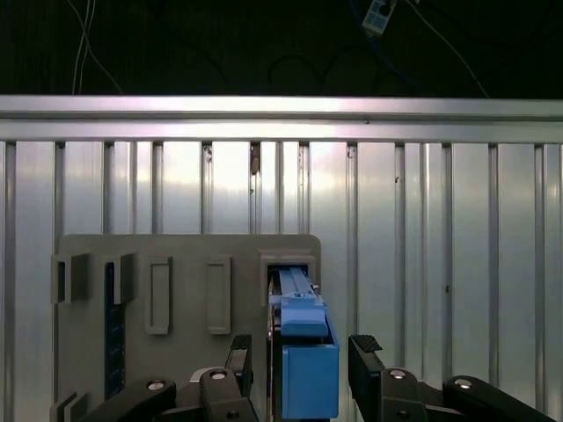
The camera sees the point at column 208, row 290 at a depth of 26.9 centimetres.
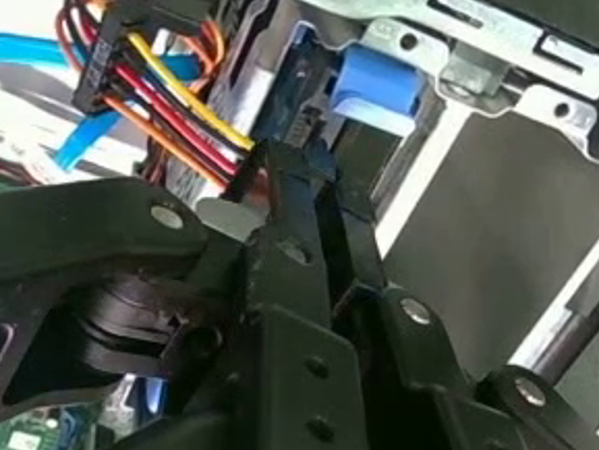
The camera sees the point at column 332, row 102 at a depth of 16.5 centimetres.
